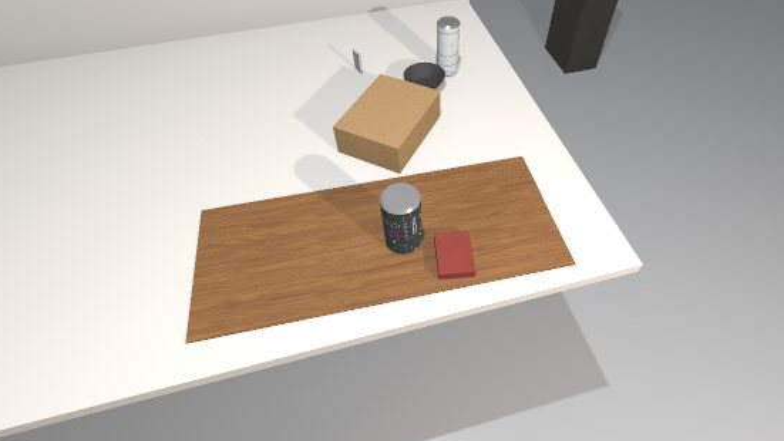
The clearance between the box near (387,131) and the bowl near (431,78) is 1.4 inches.
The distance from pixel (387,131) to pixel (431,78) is 11.2 inches.
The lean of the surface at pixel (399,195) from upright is 90 degrees.
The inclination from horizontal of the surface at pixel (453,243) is 0 degrees.
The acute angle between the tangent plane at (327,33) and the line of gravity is 90 degrees.
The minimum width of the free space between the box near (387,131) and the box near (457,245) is 6.9 inches.
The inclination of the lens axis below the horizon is 53 degrees.
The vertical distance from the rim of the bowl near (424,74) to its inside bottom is 1.1 inches.
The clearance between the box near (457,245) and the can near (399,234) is 0.8 inches.
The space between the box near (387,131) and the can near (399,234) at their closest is 5.1 inches.
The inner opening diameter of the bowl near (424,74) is 3.7 inches.
